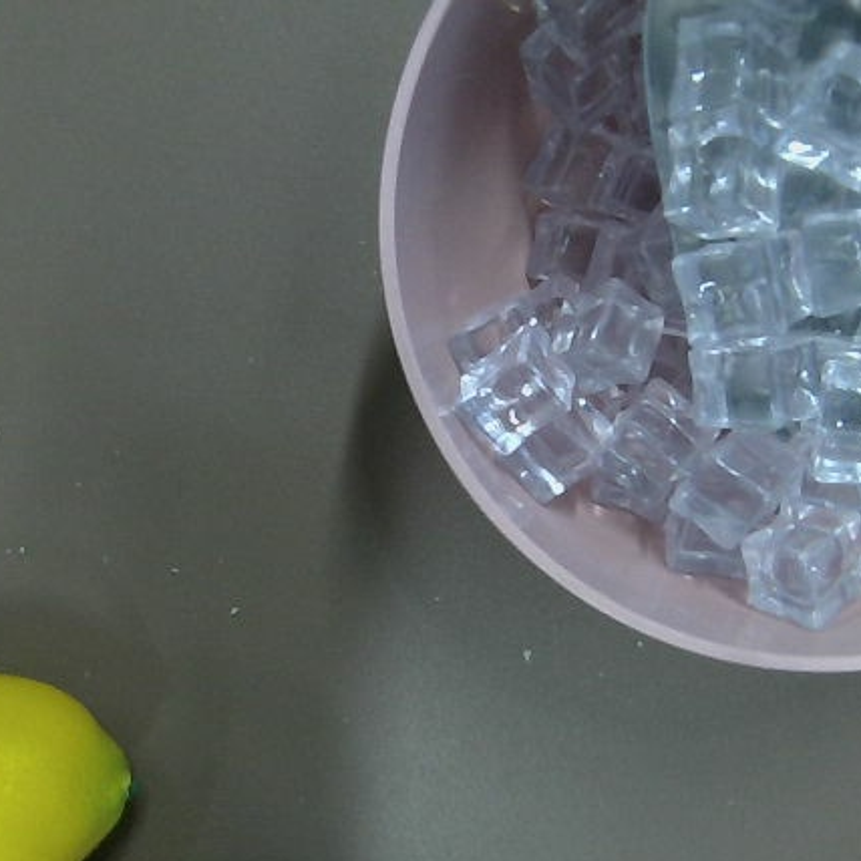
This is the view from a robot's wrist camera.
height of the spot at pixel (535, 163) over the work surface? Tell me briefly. It's 25 mm up.
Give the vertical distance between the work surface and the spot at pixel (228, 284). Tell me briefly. It's 0 mm up.
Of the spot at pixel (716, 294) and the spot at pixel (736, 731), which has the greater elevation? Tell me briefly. The spot at pixel (716, 294) is higher.
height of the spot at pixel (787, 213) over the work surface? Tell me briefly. It's 86 mm up.
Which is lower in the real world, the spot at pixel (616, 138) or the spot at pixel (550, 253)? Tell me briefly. The spot at pixel (550, 253) is lower.
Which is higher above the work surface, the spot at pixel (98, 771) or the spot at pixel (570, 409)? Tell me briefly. The spot at pixel (570, 409) is higher.
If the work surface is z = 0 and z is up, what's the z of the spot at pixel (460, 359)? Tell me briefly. It's 61 mm up.
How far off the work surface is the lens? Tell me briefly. The camera is at 309 mm.
